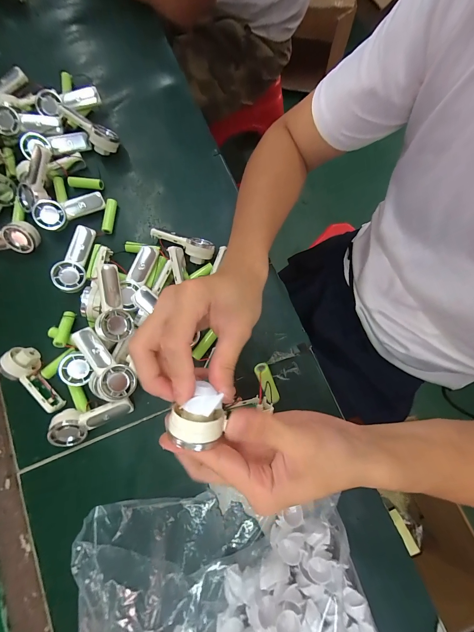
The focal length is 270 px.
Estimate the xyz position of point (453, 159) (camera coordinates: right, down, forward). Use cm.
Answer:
(18.6, -13.5, 23.4)

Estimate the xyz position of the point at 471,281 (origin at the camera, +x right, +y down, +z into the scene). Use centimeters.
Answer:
(23.2, -3.5, 26.9)

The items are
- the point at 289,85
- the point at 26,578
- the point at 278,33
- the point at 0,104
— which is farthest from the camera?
the point at 289,85

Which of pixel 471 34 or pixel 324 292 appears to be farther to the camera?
pixel 324 292

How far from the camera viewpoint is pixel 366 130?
28.7cm

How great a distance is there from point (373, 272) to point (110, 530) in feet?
1.57

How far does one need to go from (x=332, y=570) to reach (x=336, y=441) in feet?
0.67

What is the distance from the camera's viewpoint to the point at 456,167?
0.23 meters

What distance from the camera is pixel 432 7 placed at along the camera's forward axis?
19.5 centimetres

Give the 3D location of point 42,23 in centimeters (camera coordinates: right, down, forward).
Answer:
(-35.5, -53.4, 49.5)

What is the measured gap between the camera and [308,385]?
35.1 centimetres

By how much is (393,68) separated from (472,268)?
0.632 ft

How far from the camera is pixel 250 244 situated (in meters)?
0.28

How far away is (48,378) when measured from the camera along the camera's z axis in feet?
1.12

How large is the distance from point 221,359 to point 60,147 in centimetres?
43.8

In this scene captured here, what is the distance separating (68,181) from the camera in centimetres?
40.4

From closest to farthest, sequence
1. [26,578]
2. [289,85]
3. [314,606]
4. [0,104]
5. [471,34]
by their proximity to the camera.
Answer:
1. [471,34]
2. [314,606]
3. [26,578]
4. [0,104]
5. [289,85]

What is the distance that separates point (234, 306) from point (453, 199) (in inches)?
9.05

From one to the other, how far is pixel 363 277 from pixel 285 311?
0.14 m

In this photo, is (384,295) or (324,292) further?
(324,292)

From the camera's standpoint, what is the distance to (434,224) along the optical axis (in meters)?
0.28

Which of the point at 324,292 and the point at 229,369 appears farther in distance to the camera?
the point at 324,292

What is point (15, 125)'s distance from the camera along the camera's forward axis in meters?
0.40
